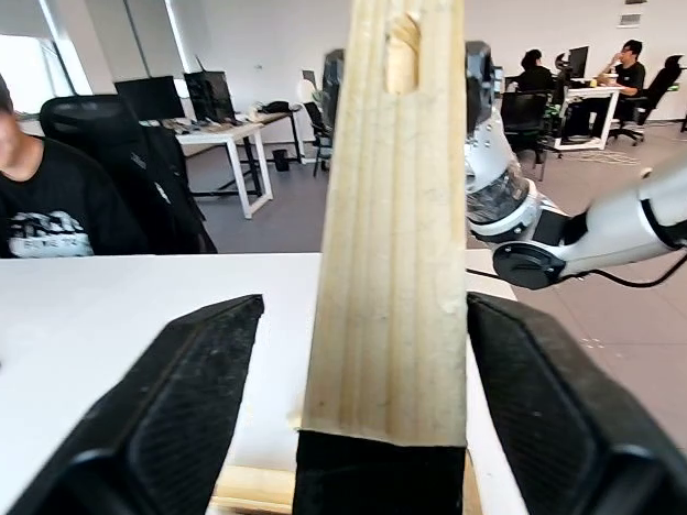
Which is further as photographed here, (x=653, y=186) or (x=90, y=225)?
(x=90, y=225)

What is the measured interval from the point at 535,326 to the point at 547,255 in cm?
31.4

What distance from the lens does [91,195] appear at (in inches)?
33.46

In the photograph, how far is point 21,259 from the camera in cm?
84.5

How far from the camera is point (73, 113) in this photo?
0.976 m

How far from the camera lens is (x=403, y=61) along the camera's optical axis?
0.375 ft

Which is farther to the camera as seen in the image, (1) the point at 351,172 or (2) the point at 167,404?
(1) the point at 351,172

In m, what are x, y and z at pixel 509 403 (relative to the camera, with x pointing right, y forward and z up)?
(0.034, 0.067, -0.030)

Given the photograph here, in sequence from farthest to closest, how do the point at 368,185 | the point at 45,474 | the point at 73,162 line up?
the point at 73,162 > the point at 368,185 > the point at 45,474

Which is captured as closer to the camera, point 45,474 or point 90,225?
point 45,474

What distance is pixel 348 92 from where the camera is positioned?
4.69 inches

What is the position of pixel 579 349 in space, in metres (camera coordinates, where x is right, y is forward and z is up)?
(0.044, 0.060, -0.017)

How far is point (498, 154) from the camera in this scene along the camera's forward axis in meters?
0.304

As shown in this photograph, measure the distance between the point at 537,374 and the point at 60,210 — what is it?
3.492ft

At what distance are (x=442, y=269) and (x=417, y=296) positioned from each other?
0.010 metres

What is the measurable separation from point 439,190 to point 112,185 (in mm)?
1014

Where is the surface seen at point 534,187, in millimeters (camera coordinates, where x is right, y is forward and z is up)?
(194, 341, 71)

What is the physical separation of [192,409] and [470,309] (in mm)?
67

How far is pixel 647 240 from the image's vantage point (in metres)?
0.280

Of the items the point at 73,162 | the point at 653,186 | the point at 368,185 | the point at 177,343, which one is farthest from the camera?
the point at 73,162

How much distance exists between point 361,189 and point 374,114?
2.9 cm

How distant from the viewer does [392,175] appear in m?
0.102

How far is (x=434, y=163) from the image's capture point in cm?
10.1
